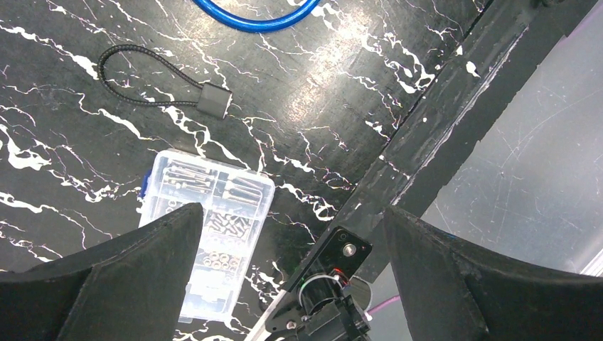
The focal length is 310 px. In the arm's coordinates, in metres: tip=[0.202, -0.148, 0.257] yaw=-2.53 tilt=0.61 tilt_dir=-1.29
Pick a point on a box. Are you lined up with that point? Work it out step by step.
Box: at (189, 179)
Going straight down, the gripper lands at: (249, 129)
Offset right in the picture ≈ -0.071 m
Offset up in the picture ≈ -0.047 m
Picture right, in the arm's axes = (cos(yaw), sin(yaw)) = (cos(-2.53), sin(-2.53)) = (-0.819, -0.574)
Picture up, in the arm's axes = (-sin(yaw), cos(yaw)) = (0.574, -0.819)
Move = offset right × picture right + offset up × picture up = -0.071 × (-0.819, -0.574) + (-0.047) × (0.574, -0.819) = (0.031, 0.079) m
New position = tip + move = (0.202, -0.148) + (0.031, 0.079) = (0.233, -0.069) m
Length of the move = √(0.031² + 0.079²) = 0.085 m
Lined up (within 0.02 m)? 0.085 ≥ 0.02, so no
